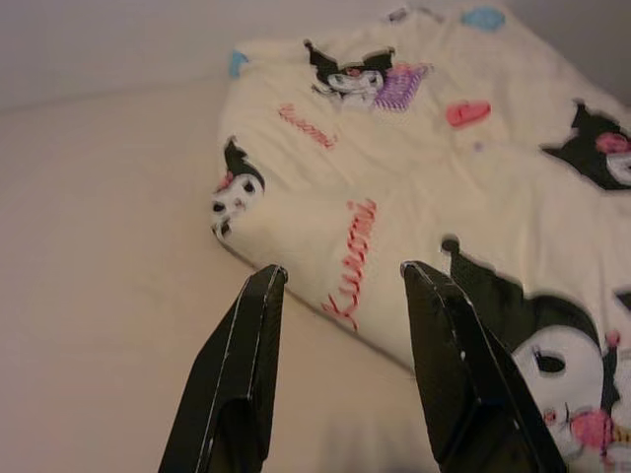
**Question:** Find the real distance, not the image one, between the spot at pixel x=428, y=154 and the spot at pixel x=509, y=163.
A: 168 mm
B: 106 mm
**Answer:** A

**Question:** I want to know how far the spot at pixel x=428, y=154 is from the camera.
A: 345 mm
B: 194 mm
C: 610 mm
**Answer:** C

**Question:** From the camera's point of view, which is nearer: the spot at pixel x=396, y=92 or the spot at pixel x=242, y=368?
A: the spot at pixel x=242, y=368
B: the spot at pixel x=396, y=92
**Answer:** A

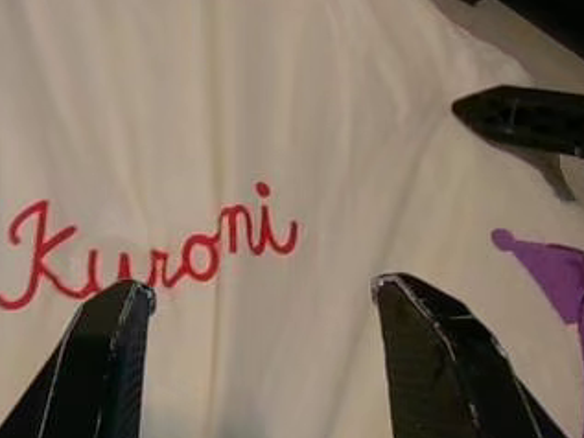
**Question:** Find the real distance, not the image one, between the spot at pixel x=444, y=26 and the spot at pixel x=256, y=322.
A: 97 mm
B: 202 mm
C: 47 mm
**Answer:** B

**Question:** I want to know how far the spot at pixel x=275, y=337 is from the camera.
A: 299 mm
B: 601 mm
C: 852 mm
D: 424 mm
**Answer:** A

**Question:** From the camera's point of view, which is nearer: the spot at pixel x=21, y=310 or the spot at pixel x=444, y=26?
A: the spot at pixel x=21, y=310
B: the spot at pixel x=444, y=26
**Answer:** A

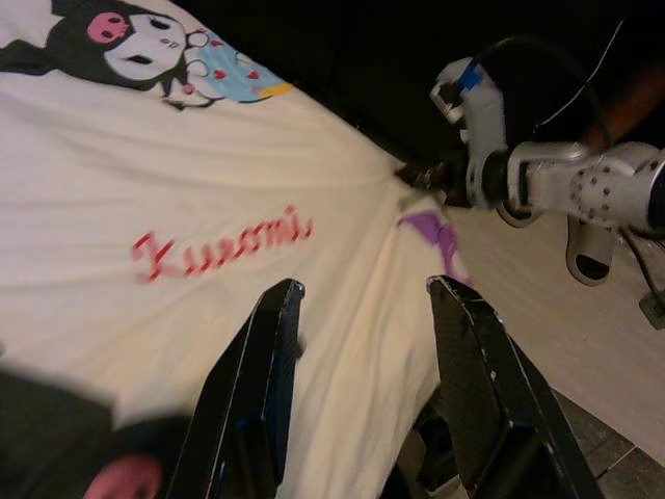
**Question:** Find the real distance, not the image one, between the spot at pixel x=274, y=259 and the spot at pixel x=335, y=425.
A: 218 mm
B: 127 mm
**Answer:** B

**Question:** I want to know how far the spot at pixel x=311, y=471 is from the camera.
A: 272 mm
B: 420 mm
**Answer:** A

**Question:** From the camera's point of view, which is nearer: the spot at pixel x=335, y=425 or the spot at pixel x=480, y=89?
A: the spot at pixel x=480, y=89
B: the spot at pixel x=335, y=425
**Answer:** B

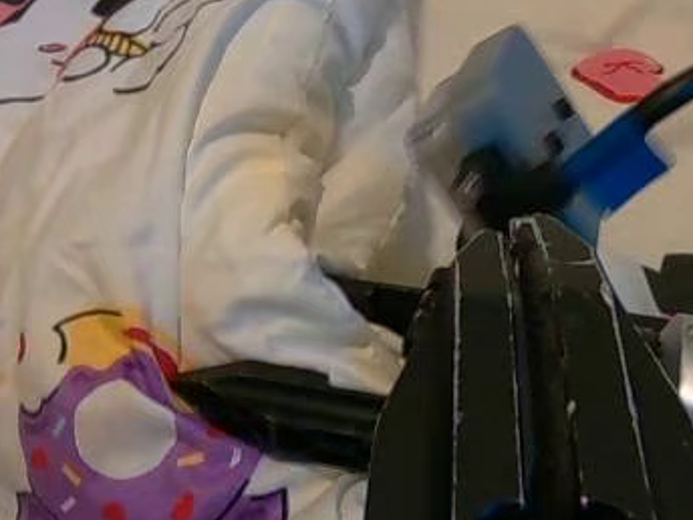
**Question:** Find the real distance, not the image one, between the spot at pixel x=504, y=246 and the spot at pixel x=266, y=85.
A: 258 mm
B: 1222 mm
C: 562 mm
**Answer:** A

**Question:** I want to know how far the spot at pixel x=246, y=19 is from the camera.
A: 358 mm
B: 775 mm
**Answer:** A

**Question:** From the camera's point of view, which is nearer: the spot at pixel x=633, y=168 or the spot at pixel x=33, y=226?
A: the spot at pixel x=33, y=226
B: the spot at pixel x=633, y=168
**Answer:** B

